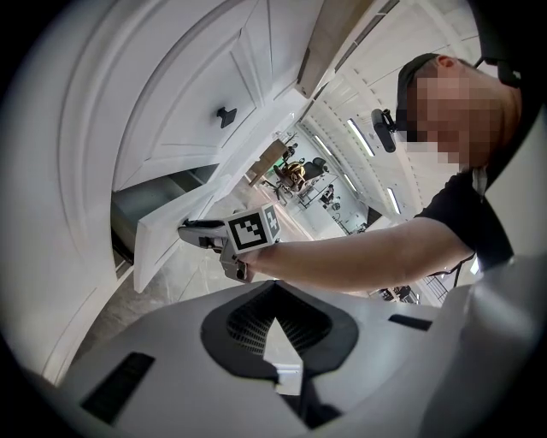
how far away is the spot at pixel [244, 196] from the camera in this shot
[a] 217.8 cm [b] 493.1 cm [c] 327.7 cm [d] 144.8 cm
[d] 144.8 cm
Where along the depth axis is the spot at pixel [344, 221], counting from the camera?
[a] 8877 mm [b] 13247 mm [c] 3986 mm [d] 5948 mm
[d] 5948 mm
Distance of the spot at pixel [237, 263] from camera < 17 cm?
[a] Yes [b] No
[b] No
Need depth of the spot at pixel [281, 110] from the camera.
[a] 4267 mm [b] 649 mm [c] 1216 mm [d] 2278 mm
[b] 649 mm
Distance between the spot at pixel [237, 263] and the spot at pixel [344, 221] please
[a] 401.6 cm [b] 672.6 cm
[b] 672.6 cm
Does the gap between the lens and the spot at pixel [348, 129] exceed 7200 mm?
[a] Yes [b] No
[b] No
